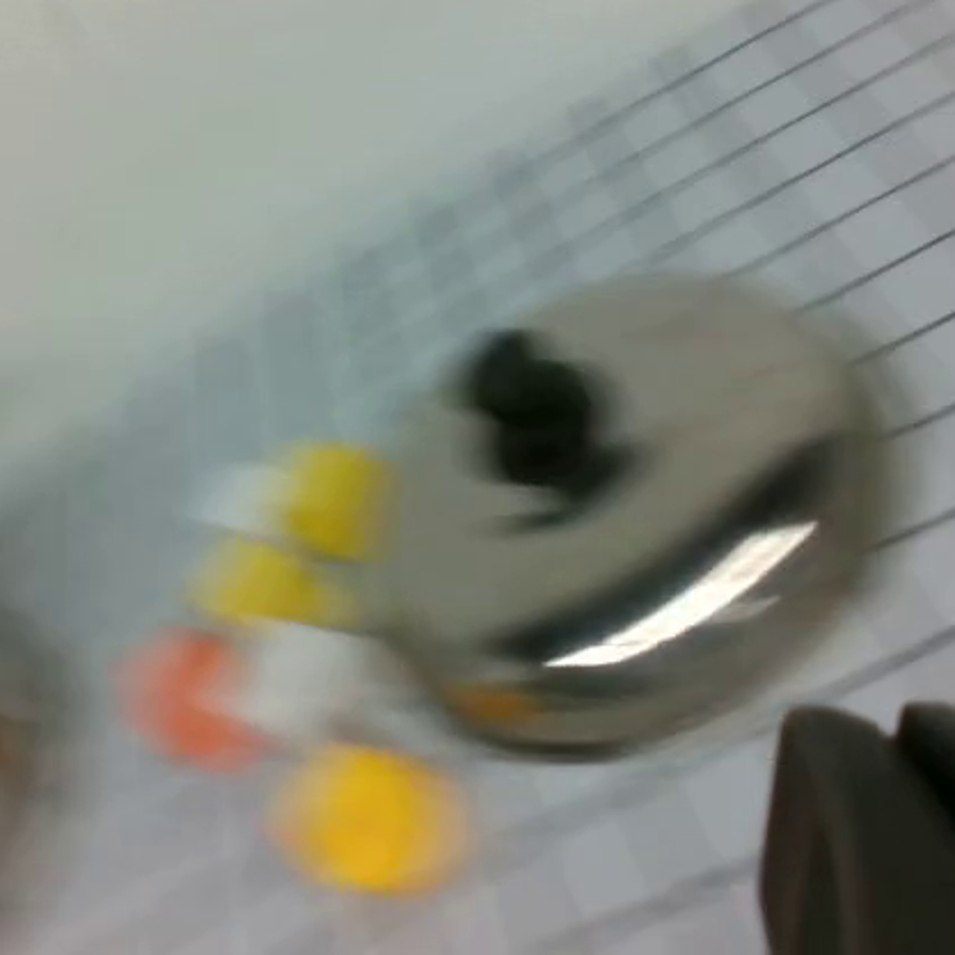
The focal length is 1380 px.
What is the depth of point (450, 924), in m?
0.431
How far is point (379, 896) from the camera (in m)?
0.451
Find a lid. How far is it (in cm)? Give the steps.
Pixel: (635, 456)
Edges: (387, 608), (833, 355)
Span in pixels = √((833 − 387)² + (608 − 355)²) = 513 px
Actual span ≈ 18.7 cm
Distance = focal length × actual span ÷ span in pixels = 1380 × 18.7 ÷ 513 = 50.3 cm
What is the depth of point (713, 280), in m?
0.566
